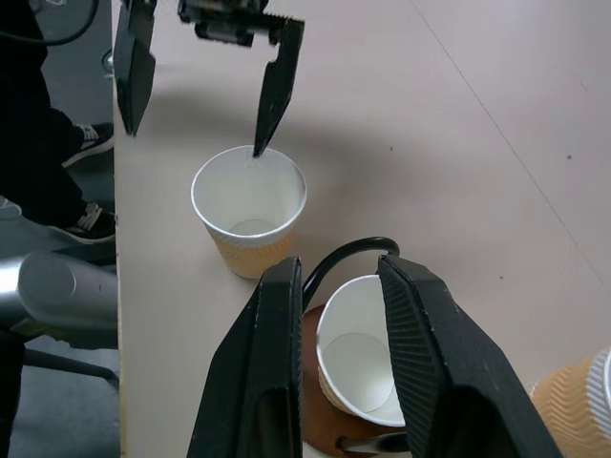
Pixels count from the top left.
depth margin pixel <161, 177> over pixel <225, 248> - 8.9 cm
depth margin pixel <458, 83> over pixel <236, 389> - 37.6 cm
depth margin pixel <579, 93> over pixel <327, 324> - 21.6 cm
range to pixel <429, 31> - 48.7 cm
pixel <225, 248> → pixel <236, 389> length - 20.2 cm
Euclidean distance pixel <161, 177> to pixel <458, 83> - 34.6 cm
measured distance pixel <579, 93> to pixel <327, 324> - 43.5 cm
